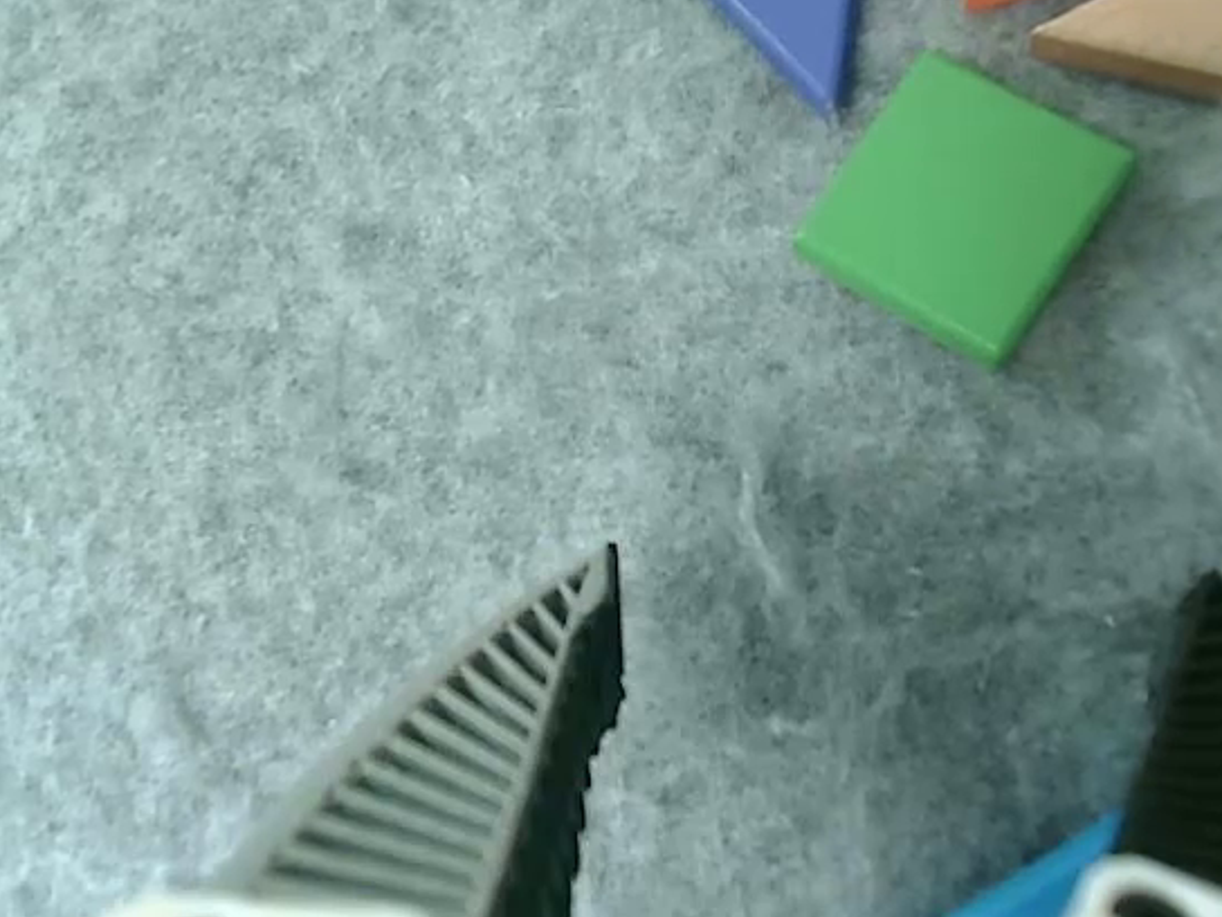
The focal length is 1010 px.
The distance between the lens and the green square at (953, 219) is 0.143 meters.
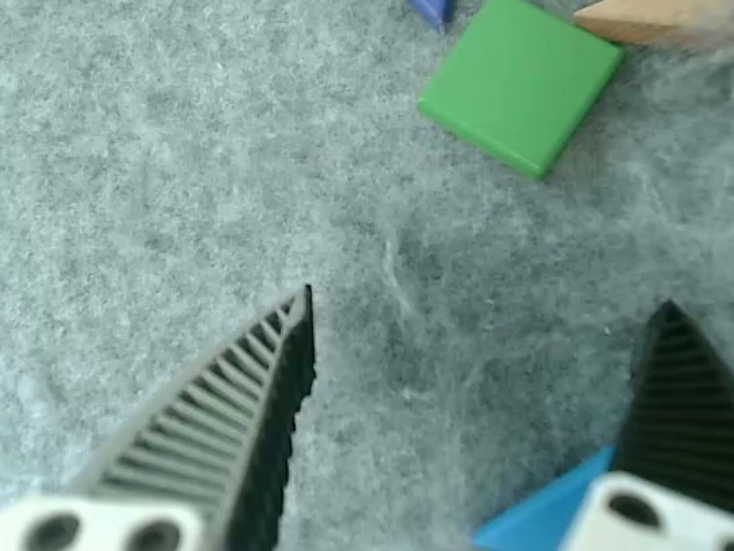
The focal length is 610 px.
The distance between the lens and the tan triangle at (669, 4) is 0.139 meters.
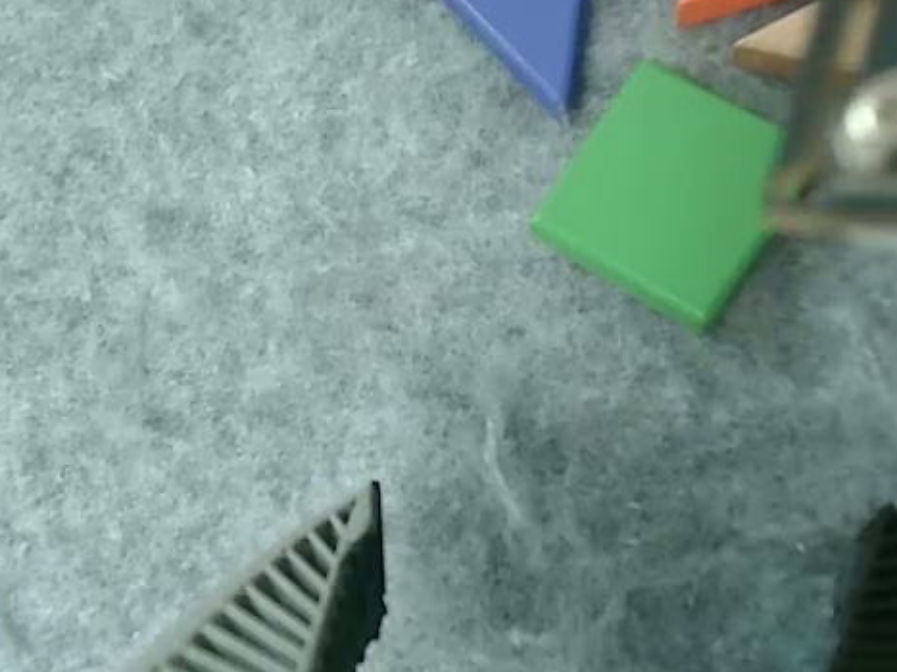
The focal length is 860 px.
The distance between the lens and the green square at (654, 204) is 0.144 meters.
